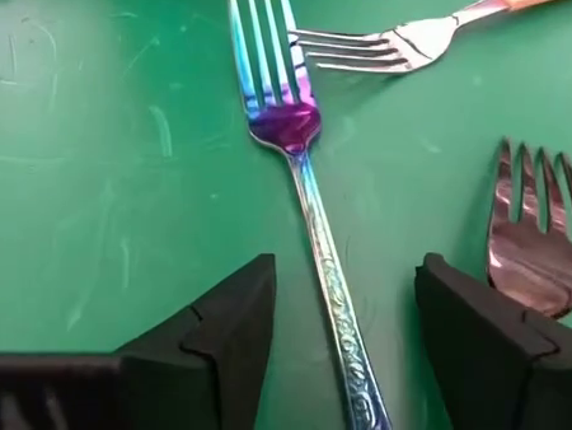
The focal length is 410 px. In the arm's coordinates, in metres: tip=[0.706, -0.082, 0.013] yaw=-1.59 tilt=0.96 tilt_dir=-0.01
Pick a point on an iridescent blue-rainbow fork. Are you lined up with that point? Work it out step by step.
Iridescent blue-rainbow fork: at (300, 181)
Where the gripper would land, going straight down: (346, 273)
Gap right in the image ≈ -0.012 m
Gap up in the image ≈ 0.024 m
Image right, in the arm's axes = (cos(yaw), sin(yaw)) = (cos(-1.59), sin(-1.59)) = (-0.019, -1.000)
Image up, in the arm's axes = (-sin(yaw), cos(yaw)) = (1.000, -0.019)
Move = gap right × image right + gap up × image up = -0.012 × (-0.019, -1.000) + 0.024 × (1.000, -0.019) = (0.024, 0.012) m
New position = tip + move = (0.706, -0.082) + (0.024, 0.012) = (0.730, -0.070) m
Length of the move = √(0.024² + 0.012²) = 0.027 m
Lined up (within 0.02 m)? 0.027 ≥ 0.02, so no
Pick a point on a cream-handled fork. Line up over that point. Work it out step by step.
Cream-handled fork: at (453, 23)
Where the gripper would land, going straight down: (346, 273)
Gap right in the image ≈ 0.041 m
Gap up in the image ≈ 0.090 m
Image right, in the arm's axes = (cos(yaw), sin(yaw)) = (cos(-1.59), sin(-1.59)) = (-0.019, -1.000)
Image up, in the arm's axes = (-sin(yaw), cos(yaw)) = (1.000, -0.019)
Move = gap right × image right + gap up × image up = 0.041 × (-0.019, -1.000) + 0.090 × (1.000, -0.019) = (0.089, -0.043) m
New position = tip + move = (0.706, -0.082) + (0.089, -0.043) = (0.795, -0.125) m
Length of the move = √(0.089² + (-0.043)²) = 0.099 m
Lined up already (within 0.02 m)? 0.099 ≥ 0.02, so no
